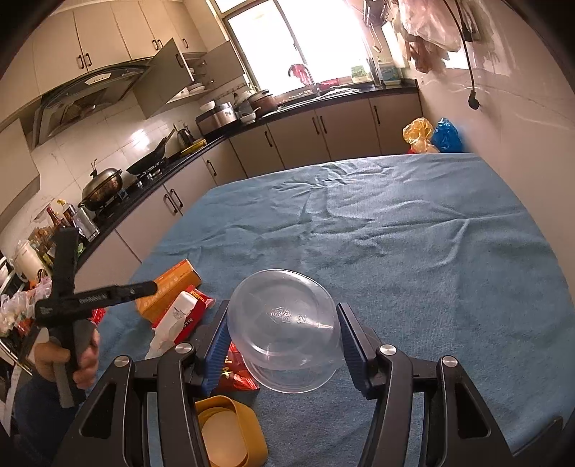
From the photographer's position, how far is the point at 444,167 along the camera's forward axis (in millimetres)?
298

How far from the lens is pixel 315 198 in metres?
0.355

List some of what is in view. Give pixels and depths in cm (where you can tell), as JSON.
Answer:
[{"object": "red packet", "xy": [199, 306], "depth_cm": 21.3}, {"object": "red wrapper", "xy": [237, 377], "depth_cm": 15.4}, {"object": "white bottle", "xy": [176, 320], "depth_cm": 19.3}, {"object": "yellow container", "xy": [230, 431], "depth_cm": 12.7}, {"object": "clear plastic bowl", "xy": [284, 331]}]

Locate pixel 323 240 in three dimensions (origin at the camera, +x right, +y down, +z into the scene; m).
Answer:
(0.049, -0.009, 0.270)

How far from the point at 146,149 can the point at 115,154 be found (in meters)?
0.302

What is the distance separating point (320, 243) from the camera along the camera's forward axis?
0.879 feet

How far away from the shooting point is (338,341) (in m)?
0.099

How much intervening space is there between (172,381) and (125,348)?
0.284 m

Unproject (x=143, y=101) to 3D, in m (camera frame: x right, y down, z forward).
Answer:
(-1.162, -1.216, 1.242)

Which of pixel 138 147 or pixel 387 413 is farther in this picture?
pixel 138 147

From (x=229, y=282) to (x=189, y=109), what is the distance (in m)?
2.296

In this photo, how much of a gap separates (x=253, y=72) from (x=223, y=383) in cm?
234.4

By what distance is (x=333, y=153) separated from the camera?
1404 mm

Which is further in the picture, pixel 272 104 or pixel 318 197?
pixel 272 104

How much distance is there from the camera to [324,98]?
1.194 metres

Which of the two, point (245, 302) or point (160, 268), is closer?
point (245, 302)

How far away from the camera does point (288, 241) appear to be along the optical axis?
294 millimetres

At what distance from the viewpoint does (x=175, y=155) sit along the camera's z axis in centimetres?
151.0
